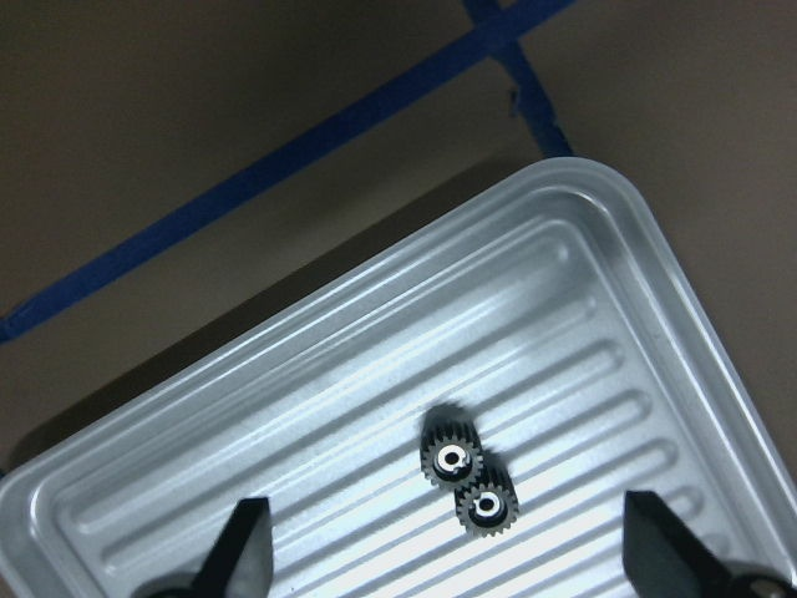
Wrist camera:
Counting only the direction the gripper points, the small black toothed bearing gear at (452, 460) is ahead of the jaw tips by 4.0 centimetres.
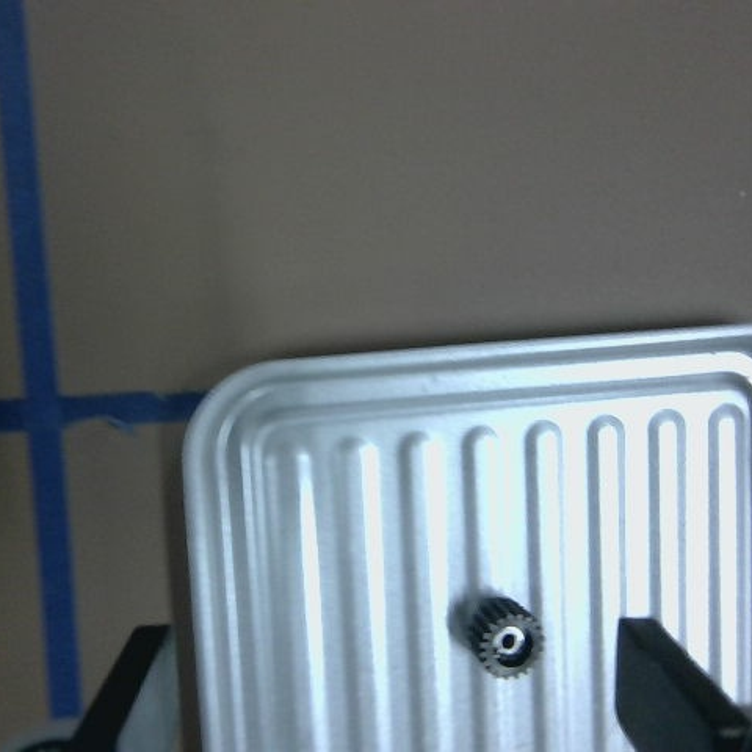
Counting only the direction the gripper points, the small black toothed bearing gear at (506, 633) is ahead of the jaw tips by 6.3 centimetres.
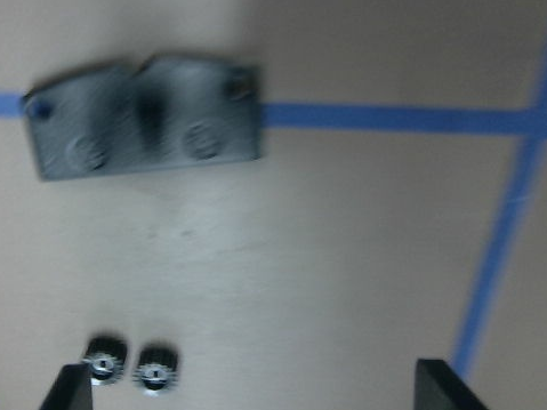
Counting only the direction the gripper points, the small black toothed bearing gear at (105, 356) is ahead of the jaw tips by 8.7 centimetres.
